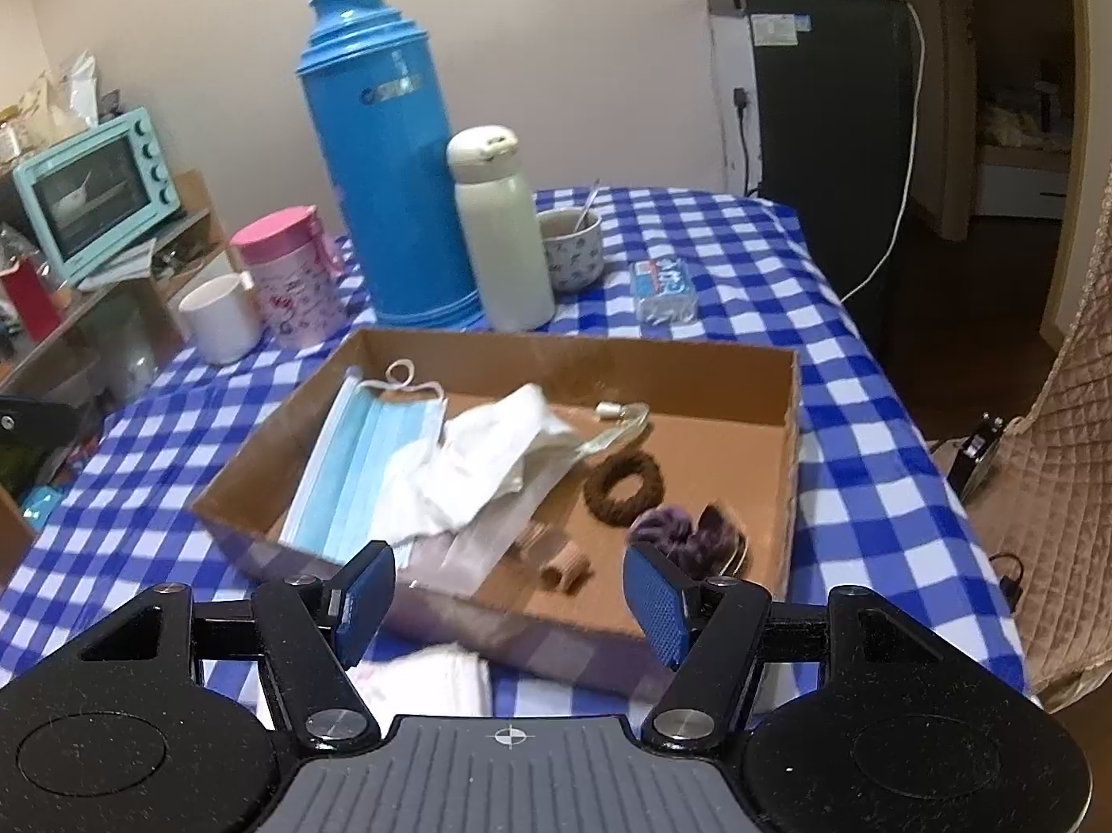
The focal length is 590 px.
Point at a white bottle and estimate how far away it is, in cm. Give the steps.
Location: (495, 197)
Endpoints: (464, 236), (537, 221)
Size in pixels = √((537 - 464)² + (236 - 221)²) = 75 px
Actual size ≈ 6.4 cm
Distance from the camera = focal length · actual size / size in pixels = 590 · 6.4 / 75 = 50.3 cm
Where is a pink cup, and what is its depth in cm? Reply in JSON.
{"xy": [288, 254], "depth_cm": 56.7}
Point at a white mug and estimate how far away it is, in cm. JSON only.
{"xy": [222, 319], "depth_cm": 60.6}
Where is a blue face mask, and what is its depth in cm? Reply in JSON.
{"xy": [336, 498], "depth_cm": 39.6}
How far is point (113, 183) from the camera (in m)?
1.062
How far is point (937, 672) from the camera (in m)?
0.057
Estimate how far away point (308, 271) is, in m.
0.587
